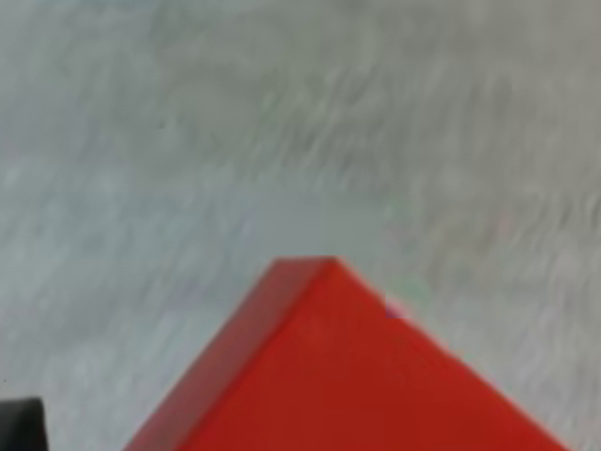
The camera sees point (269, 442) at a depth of 10.2 cm.
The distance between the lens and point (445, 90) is 25.1 cm.
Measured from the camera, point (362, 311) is 10.4 cm away.
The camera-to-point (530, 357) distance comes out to 25.9 cm.
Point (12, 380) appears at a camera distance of 24.8 cm.
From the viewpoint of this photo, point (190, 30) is 24.4 cm away.
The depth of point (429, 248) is 25.4 cm.
